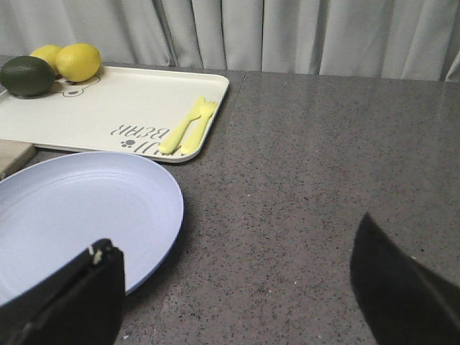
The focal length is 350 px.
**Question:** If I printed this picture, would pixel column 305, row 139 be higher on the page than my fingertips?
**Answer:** Yes.

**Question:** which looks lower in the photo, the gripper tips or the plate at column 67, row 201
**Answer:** The gripper tips are lower in the photo.

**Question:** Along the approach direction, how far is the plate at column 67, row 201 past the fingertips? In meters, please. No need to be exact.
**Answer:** 0.27 m ahead.

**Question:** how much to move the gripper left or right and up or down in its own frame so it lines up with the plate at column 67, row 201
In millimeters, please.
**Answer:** In the end effector's frame, pointing the fingers straight at the plate at column 67, row 201 calls for a shift of 190 mm to the left and 114 mm down.

